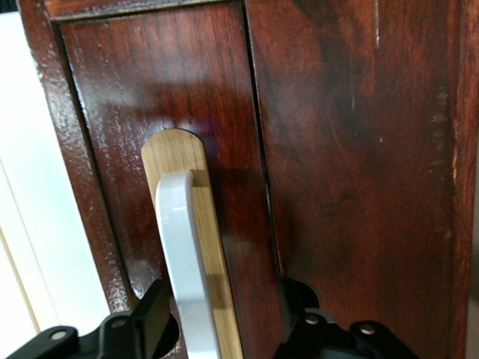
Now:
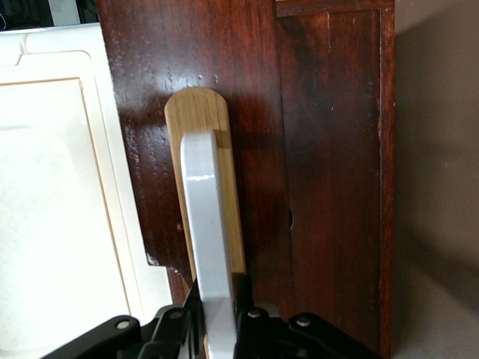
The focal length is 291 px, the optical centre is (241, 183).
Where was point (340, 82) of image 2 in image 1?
[394, 97]
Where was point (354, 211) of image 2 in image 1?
[412, 289]
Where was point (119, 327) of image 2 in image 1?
on the gripper
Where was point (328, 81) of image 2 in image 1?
[374, 95]
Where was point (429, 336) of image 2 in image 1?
out of view
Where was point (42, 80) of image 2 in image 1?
out of view
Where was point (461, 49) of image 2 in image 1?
out of view
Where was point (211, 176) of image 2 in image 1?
moved
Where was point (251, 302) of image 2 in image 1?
on the gripper
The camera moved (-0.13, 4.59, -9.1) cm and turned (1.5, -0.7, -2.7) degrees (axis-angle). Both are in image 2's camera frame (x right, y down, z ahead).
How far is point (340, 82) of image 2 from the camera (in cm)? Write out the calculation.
Match in image 1: (394, 97)
Lens distortion: small
Corrected for the turn = (394, 97) rotated by (-1.5, 0.7, 2.7) degrees = (401, 112)
Shift in x = 401 - 340 = 61 px
Pixels from centre = 401 - 241 = 160 px
Depth = (focal length · move right - pixels from centre · move ahead) / shift = (291 · (-0.13) - 160 · (-9.1)) / 61 = (-37.83 - (-1456)) / 61 = 1418.17 / 61 = 23.2 cm
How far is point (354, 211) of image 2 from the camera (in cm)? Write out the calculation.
Match in image 1: (412, 289)
Lens distortion: small
Corrected for the turn = (412, 289) rotated by (-1.5, 0.7, 2.7) degrees = (413, 307)
Shift in y = 307 - 211 = 96 px
Pixels from centre = 307 - 183 = 124 px
Depth = (focal length · move down - pixels from centre · move ahead) / shift = (291 · 4.59 - 124 · (-9.1)) / 96 = (1335.69 - (-1128.4)) / 96 = 2464.09 / 96 = 25.7 cm
